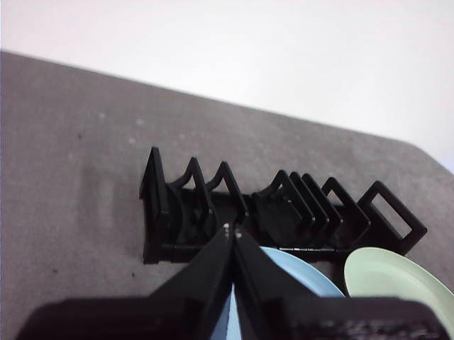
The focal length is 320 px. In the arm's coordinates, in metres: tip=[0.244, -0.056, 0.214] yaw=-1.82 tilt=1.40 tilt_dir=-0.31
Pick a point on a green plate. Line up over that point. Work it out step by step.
Green plate: pixel (376, 272)
Going straight down, the gripper lands: below the image
Offset right in the image ≈ 0.291 m
Offset up in the image ≈ 0.237 m
Image right, in the arm's axes = (cos(yaw), sin(yaw)) = (cos(-1.82), sin(-1.82)) = (-0.247, -0.969)
Image up, in the arm's axes = (-sin(yaw), cos(yaw)) = (0.969, -0.247)
Move = offset right · image right + offset up · image up = 0.291 · (-0.247, -0.969) + 0.237 · (0.969, -0.247) = (0.158, -0.341) m
Goal = tip + move = (0.244, -0.056) + (0.158, -0.341) = (0.402, -0.397) m
Length of the move = √(0.158² + (-0.341)²) = 0.376 m
Lined up before moving (within 0.02 m)? 0.376 ≥ 0.02, so no
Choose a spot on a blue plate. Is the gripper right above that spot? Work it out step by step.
Blue plate: pixel (301, 270)
Going straight down, the gripper lands: below the image
Offset right in the image ≈ 0.156 m
Offset up in the image ≈ 0.189 m
Image right, in the arm's axes = (cos(yaw), sin(yaw)) = (cos(-1.82), sin(-1.82)) = (-0.247, -0.969)
Image up, in the arm's axes = (-sin(yaw), cos(yaw)) = (0.969, -0.247)
Move = offset right · image right + offset up · image up = 0.156 · (-0.247, -0.969) + 0.189 · (0.969, -0.247) = (0.145, -0.198) m
Goal = tip + move = (0.244, -0.056) + (0.145, -0.198) = (0.389, -0.254) m
Length of the move = √(0.145² + (-0.198)²) = 0.245 m
Lined up (within 0.02 m)? 0.245 ≥ 0.02, so no
